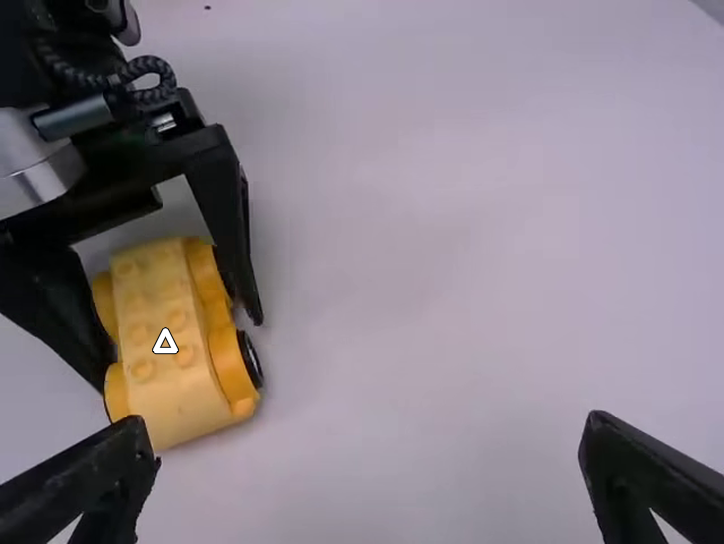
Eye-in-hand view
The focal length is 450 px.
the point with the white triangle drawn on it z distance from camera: 175 mm
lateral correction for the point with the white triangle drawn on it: left
